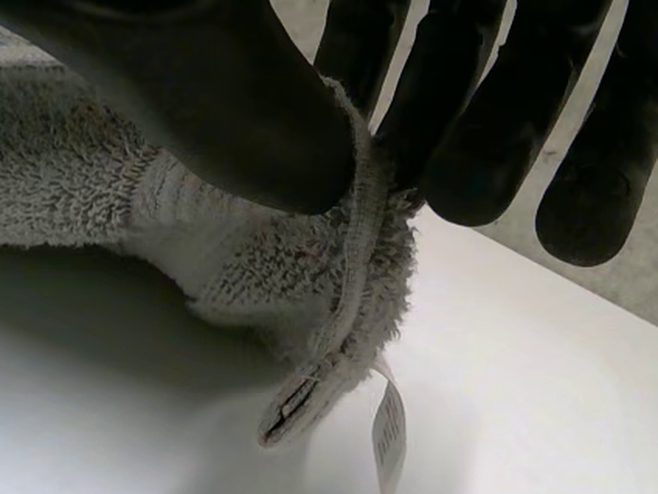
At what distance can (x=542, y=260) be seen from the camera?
637mm

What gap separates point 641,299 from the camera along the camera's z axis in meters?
0.616

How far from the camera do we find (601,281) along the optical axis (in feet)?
2.054

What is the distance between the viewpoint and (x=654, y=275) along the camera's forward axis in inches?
23.85

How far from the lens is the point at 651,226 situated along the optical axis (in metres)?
0.594

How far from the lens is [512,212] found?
0.634 meters
